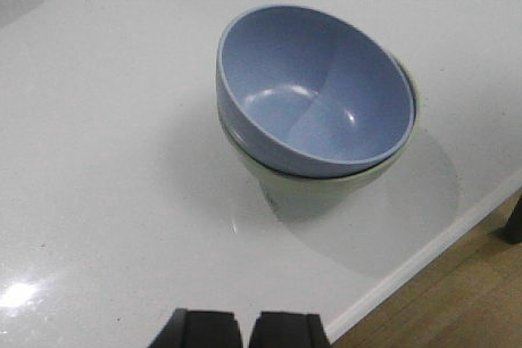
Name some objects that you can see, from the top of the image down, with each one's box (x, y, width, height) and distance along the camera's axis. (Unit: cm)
1. blue bowl: [216, 6, 199, 173]; 41.7 cm
2. light green bowl: [222, 64, 198, 152]; 35.0 cm

